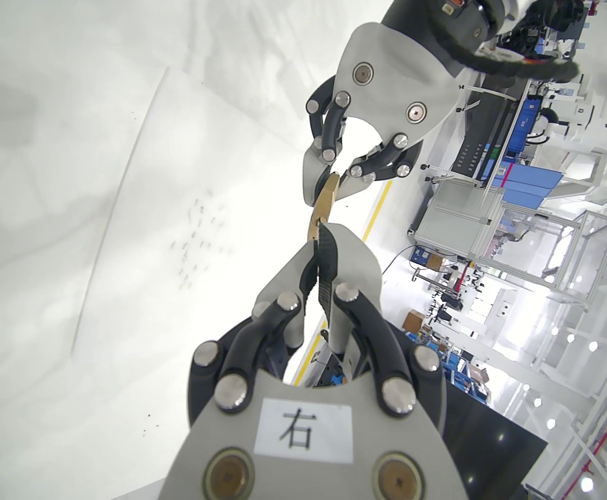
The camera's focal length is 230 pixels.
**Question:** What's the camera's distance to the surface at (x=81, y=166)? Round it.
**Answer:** About 7 in

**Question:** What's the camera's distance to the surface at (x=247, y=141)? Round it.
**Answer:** About 10 in

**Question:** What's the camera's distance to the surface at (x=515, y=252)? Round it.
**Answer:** About 102 in

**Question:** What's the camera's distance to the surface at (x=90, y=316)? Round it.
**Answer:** About 8 in

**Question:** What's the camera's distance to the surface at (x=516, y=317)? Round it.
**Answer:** About 193 in

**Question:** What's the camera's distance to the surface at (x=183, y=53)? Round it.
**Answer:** About 7 in

